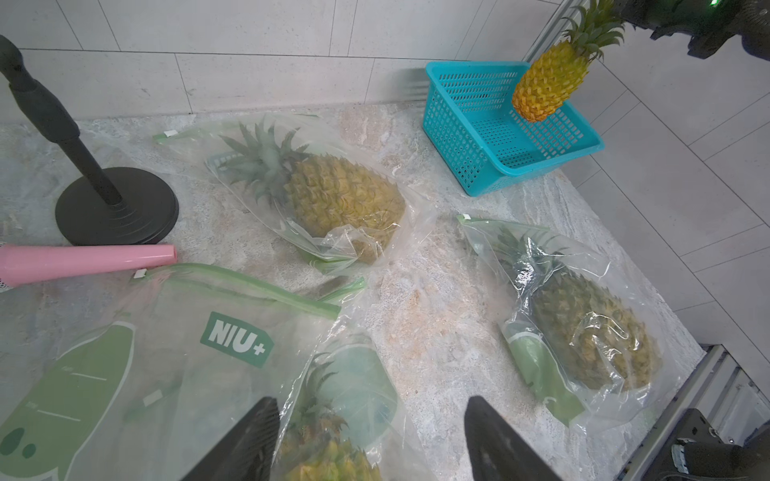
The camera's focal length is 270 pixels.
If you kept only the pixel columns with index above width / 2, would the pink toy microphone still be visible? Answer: No
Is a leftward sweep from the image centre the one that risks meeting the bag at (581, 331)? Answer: No
